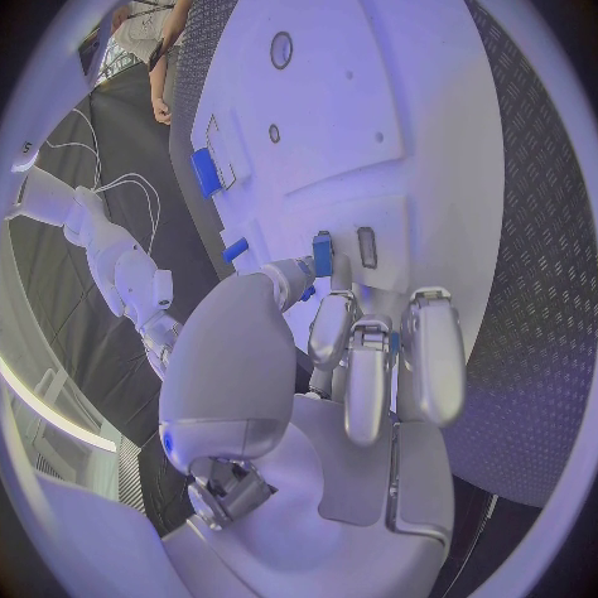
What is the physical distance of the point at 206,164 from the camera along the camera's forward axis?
0.650 ft

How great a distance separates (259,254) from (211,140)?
13.3 cm

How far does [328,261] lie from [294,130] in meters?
0.08

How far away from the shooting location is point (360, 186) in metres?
0.09

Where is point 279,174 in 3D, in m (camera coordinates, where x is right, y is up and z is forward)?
(-0.016, 0.083, 0.128)

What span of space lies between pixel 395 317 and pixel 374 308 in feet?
0.07

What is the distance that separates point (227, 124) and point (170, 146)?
0.46 m

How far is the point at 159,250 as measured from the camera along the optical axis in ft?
2.62

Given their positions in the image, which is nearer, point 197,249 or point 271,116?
point 271,116

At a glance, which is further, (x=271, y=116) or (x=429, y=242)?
(x=271, y=116)

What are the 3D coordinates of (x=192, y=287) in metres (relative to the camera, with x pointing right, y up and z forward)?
(-0.692, 0.063, 0.985)

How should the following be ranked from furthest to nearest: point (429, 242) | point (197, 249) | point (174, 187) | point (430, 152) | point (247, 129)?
1. point (197, 249)
2. point (174, 187)
3. point (247, 129)
4. point (429, 242)
5. point (430, 152)

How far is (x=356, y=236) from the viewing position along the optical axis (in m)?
0.11

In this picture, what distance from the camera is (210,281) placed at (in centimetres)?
106.3

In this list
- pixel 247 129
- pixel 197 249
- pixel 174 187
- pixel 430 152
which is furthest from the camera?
pixel 197 249

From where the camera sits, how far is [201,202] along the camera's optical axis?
0.37 m

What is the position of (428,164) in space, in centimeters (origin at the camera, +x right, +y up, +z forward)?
(6.2, 5.2, 5.9)

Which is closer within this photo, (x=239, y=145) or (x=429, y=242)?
(x=429, y=242)

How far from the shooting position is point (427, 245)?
7.9 cm

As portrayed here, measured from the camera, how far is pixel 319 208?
119 millimetres

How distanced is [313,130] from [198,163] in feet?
0.66

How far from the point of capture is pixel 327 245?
0.377ft

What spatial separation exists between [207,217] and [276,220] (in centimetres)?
32.5
